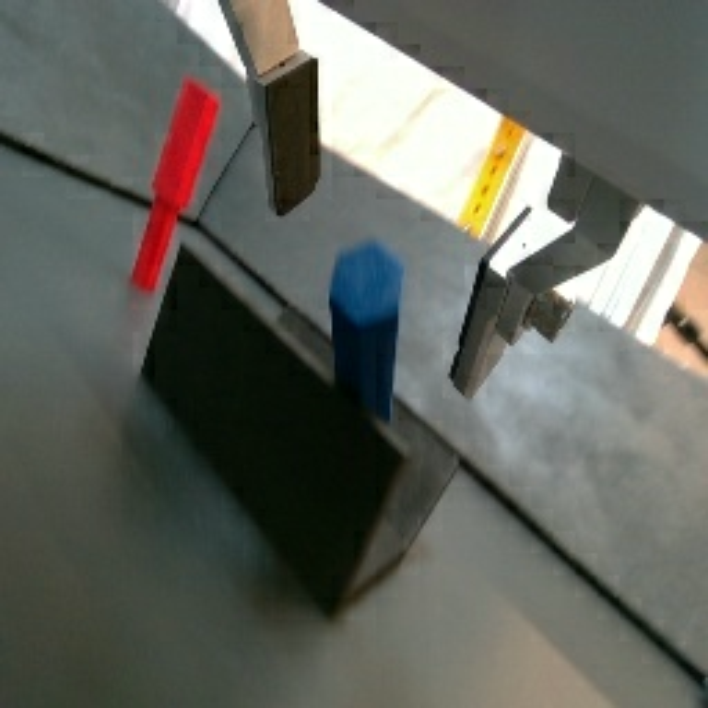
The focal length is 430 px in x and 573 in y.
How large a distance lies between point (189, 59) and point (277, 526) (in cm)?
52.6

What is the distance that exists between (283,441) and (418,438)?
0.082 metres

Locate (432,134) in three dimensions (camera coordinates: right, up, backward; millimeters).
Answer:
(120, 230, -594)

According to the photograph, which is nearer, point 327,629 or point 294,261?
point 327,629

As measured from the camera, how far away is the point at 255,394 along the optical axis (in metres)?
0.160

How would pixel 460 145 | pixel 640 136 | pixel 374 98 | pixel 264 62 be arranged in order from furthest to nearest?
pixel 374 98 > pixel 460 145 > pixel 264 62 > pixel 640 136

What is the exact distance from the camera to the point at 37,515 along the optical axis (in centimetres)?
11.0

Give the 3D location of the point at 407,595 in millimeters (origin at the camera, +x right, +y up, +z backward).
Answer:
(25, -72, -172)

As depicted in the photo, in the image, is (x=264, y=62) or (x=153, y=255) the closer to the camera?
(x=264, y=62)

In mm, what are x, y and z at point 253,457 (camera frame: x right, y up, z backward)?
(-34, -28, -159)

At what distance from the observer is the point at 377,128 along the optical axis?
628 millimetres

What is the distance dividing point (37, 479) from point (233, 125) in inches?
21.41

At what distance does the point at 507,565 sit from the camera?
251 mm

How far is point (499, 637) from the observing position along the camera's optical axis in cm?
18.5

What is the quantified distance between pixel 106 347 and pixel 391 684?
158mm

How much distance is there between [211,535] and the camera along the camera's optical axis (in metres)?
0.139

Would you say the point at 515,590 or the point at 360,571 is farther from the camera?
the point at 515,590

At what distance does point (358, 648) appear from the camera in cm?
13.6

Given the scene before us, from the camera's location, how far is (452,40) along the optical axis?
7.4 cm

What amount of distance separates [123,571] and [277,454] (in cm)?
5.6

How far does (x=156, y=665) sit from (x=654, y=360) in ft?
1.434

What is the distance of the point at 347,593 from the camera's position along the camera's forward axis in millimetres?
141

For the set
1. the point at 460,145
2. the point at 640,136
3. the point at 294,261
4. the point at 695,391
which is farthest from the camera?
the point at 460,145
